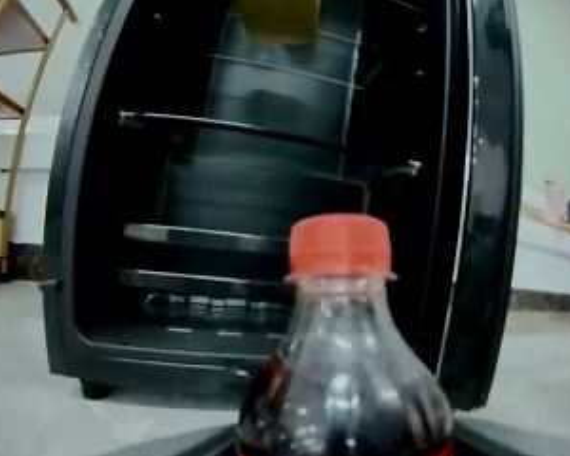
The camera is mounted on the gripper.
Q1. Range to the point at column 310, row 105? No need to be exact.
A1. Maybe 0.54 m.

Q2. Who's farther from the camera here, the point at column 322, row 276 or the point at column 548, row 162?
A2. The point at column 548, row 162 is the farther one.

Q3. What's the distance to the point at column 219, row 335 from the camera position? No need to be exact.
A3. That's 0.26 m.

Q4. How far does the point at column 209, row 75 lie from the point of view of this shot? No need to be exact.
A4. Roughly 0.51 m.

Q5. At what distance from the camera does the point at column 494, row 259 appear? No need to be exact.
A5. It's roughly 0.20 m from the lens.

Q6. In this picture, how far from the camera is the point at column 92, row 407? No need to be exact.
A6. About 0.20 m.

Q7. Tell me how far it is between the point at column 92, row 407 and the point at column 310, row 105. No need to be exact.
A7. 0.55 m or so.

